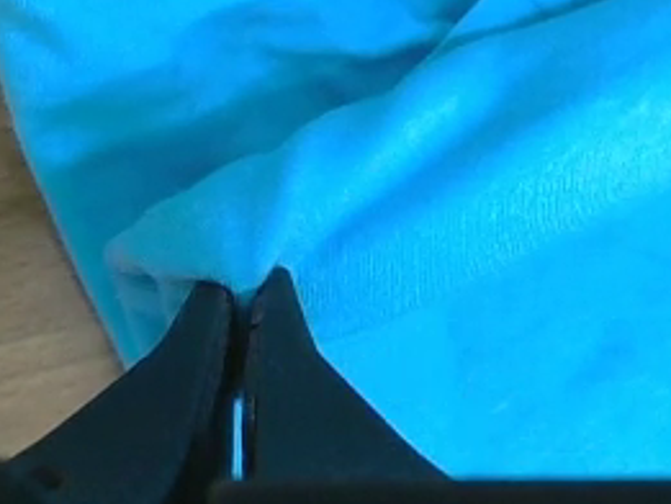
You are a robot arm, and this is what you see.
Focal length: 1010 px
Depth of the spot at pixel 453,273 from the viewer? Somewhere near 16.3 centimeters.
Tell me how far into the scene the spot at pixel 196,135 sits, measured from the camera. Close to 17.7 centimeters.
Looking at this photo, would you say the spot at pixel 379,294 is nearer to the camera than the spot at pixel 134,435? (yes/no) No.
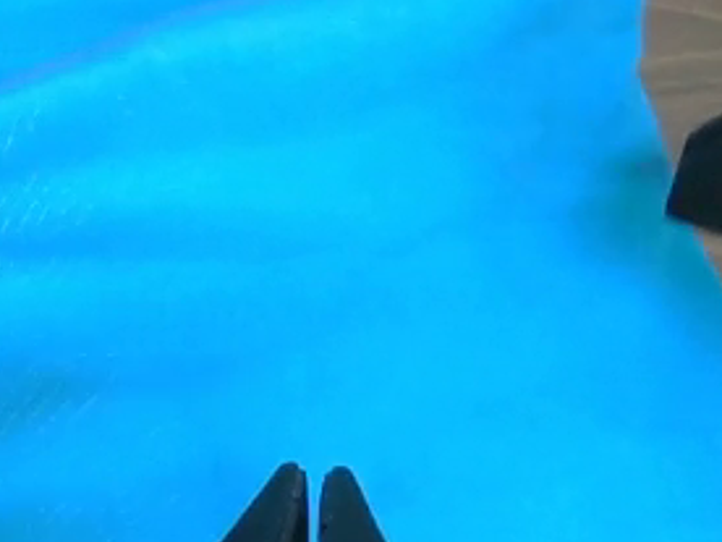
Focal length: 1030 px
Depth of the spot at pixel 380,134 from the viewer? Somewhere near 21.9 centimeters.
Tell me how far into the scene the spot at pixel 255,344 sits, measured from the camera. Close to 20.7 centimeters.
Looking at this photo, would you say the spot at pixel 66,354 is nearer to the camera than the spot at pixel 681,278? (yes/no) Yes.
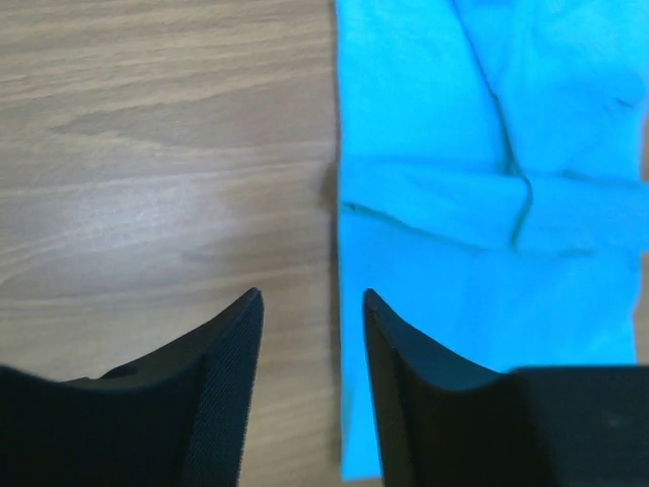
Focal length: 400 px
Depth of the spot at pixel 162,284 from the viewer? Somewhere near 21.2 centimeters.
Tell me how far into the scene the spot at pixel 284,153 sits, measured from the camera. Close to 21.6 centimeters.
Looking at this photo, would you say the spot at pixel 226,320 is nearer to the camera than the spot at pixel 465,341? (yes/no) Yes.
